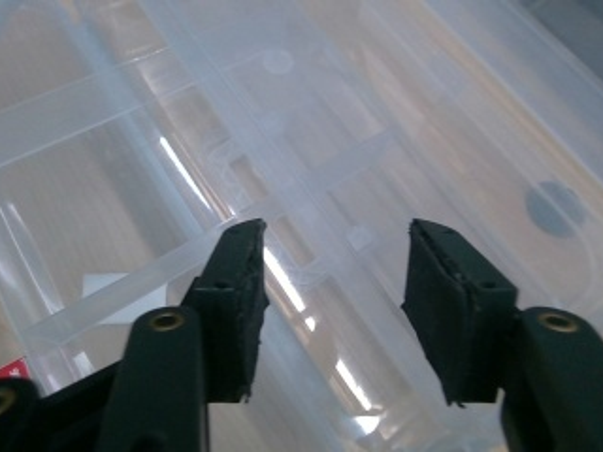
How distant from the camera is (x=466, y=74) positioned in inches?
14.94

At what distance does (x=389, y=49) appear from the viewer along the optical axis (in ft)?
1.247

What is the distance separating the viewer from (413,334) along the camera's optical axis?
279 mm

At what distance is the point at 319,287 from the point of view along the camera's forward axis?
28.5 centimetres

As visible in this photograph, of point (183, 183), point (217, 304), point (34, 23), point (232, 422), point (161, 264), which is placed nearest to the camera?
point (217, 304)

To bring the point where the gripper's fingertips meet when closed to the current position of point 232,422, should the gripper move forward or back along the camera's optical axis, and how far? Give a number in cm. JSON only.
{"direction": "forward", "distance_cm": 13.2}

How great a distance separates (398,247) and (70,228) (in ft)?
0.757

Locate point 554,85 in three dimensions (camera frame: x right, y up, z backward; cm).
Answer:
(24.0, 13.3, -38.4)

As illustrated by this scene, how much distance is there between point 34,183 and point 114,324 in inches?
4.72

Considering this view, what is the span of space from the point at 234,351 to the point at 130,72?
0.328 m

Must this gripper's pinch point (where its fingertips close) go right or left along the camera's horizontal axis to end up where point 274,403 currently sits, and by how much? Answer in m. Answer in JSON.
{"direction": "left", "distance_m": 0.026}

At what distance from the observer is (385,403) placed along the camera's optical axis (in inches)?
10.23

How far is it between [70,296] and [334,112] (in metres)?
0.240

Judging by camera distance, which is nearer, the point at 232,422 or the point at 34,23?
the point at 232,422

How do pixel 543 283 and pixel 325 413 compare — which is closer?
pixel 325 413

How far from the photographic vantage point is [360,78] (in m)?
0.362

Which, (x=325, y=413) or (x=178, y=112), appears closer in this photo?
(x=325, y=413)

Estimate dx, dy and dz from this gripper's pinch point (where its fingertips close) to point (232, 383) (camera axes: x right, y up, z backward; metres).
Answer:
(-0.021, -0.021, 0.041)

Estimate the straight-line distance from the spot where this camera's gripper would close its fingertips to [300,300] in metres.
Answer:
0.173

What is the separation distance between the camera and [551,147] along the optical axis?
0.355 m

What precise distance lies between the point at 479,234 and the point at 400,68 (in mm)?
168

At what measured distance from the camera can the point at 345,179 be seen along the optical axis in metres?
0.320

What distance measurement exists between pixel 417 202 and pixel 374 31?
18.1 cm

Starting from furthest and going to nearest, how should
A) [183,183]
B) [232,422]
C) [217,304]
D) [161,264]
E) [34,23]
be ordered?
[34,23] → [183,183] → [161,264] → [232,422] → [217,304]

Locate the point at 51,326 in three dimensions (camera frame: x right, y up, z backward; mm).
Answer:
(-155, -62, -252)

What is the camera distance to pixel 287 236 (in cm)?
29.6

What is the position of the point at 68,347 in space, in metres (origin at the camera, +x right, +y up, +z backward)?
(-0.142, -0.074, -0.249)
